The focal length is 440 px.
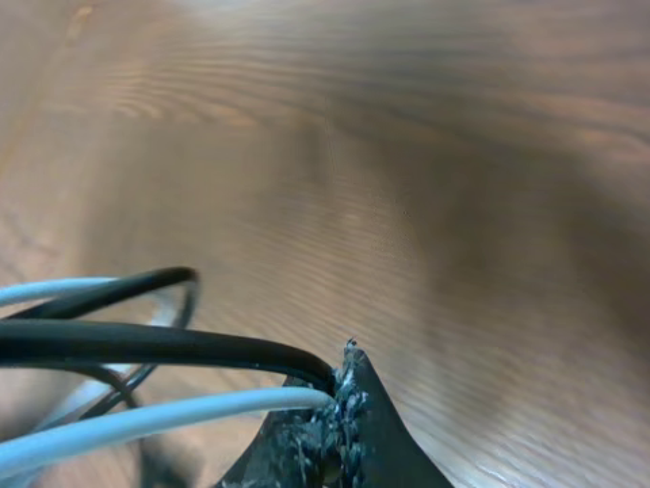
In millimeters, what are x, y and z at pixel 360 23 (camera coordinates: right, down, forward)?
(26, -162, 323)

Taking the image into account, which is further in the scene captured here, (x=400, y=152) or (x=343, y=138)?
(x=343, y=138)

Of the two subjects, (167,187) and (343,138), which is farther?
(167,187)

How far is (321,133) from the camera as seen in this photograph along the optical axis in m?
0.30

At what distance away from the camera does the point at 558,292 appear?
0.18 meters

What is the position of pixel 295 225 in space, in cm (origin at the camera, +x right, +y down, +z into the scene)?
(-1.9, -1.2, 28.7)

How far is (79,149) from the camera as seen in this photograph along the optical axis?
577 millimetres

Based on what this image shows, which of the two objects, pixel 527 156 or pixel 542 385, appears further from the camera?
pixel 527 156

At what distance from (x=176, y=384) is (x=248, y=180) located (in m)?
0.15

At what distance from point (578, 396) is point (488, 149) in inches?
4.80

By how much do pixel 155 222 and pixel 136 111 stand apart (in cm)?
18.9

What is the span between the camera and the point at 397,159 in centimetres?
25.8

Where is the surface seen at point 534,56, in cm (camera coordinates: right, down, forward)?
(10.9, -9.8, 22.9)

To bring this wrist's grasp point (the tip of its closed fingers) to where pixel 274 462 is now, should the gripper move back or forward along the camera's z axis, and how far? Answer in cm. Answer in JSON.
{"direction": "back", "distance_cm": 3.8}

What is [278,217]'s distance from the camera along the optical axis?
11.80 inches

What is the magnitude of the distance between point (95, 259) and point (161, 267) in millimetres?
121

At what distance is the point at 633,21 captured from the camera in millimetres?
205

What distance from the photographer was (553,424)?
16.8cm

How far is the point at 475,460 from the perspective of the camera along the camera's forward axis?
0.587 ft

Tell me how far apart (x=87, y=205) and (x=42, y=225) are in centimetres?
11.2

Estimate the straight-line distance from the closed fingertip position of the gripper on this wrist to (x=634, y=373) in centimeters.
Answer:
13.0

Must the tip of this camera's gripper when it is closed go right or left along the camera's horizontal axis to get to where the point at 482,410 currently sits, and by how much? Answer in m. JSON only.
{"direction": "right", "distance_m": 0.067}

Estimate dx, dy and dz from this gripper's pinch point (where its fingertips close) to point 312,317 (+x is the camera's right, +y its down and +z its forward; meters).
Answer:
(-0.006, 0.008, 0.159)

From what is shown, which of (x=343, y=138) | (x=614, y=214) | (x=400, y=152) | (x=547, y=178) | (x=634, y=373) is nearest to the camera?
(x=634, y=373)

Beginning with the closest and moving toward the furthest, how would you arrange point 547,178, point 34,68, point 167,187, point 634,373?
1. point 634,373
2. point 547,178
3. point 167,187
4. point 34,68

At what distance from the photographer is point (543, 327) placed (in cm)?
18.2

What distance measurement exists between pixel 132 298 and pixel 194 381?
0.390 ft
